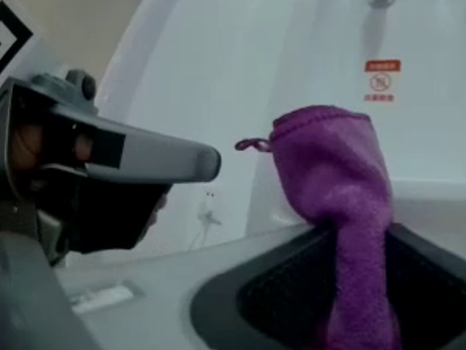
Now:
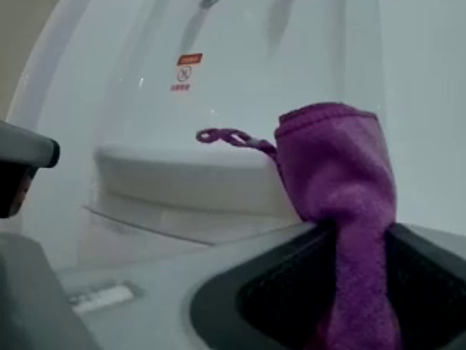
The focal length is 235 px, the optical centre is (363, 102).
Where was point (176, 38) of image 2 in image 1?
[353, 41]
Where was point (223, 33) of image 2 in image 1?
[419, 39]
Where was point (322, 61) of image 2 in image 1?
out of view
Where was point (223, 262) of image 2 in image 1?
on the gripper
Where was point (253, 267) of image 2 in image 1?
on the gripper
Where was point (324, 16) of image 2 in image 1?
out of view
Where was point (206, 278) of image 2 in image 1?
on the gripper
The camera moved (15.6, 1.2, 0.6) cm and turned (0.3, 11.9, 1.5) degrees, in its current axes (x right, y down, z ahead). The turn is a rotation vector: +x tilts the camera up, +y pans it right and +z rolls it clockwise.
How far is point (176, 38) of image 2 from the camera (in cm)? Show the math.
Same point in image 1: (353, 41)
Lens distortion: too large to triangulate
Estimated depth ~ 23.1 cm
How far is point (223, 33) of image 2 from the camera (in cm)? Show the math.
Same point in image 1: (419, 39)
Lens distortion: too large to triangulate
Estimated depth ~ 22.5 cm
